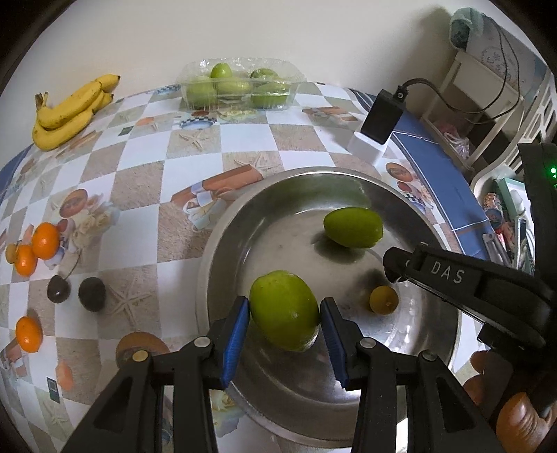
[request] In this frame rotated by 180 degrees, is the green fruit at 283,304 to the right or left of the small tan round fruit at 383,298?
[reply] Right.
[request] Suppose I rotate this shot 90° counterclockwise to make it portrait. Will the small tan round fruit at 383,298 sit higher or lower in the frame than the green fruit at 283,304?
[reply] Higher.
